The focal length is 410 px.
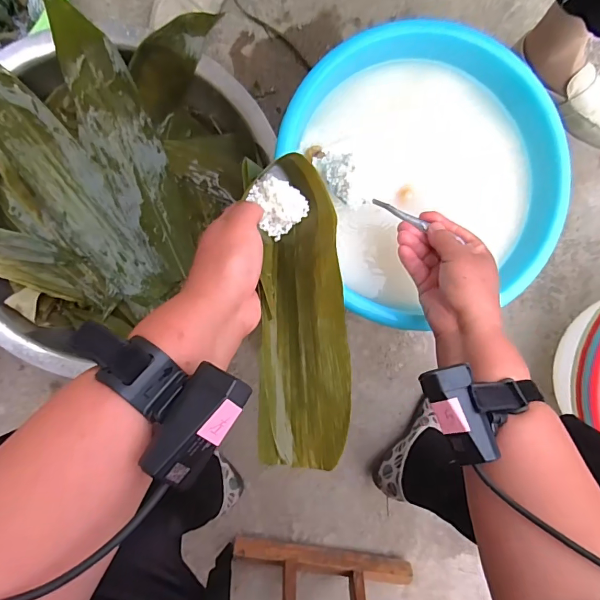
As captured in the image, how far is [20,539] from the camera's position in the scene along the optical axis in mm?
207

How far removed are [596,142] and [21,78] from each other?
0.868 metres

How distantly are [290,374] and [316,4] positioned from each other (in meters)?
0.684

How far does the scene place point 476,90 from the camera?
494 millimetres

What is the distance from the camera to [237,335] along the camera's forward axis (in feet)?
1.008

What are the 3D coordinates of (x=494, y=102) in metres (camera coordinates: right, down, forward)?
(0.229, -0.233, 0.493)

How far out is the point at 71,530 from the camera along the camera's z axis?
0.714 feet

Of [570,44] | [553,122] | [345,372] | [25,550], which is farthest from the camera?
[570,44]

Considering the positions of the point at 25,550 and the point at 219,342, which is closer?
the point at 25,550

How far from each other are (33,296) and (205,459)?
0.483m

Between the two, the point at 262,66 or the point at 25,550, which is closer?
the point at 25,550

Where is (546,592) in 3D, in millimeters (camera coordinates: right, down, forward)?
(161, 192, 270)

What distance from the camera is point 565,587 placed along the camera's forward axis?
0.265 m

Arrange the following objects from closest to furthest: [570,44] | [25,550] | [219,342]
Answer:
[25,550] < [219,342] < [570,44]

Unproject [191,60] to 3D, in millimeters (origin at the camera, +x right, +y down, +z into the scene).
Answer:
(-144, -318, 555)

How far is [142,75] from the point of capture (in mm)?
589

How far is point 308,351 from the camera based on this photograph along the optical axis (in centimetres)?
34.8

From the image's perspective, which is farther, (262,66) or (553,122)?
(262,66)

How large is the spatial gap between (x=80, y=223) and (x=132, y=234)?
7.1 centimetres

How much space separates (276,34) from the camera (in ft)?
2.358

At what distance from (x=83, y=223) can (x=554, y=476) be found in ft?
2.062

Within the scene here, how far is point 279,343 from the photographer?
0.360m

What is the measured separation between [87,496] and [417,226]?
36.8 centimetres
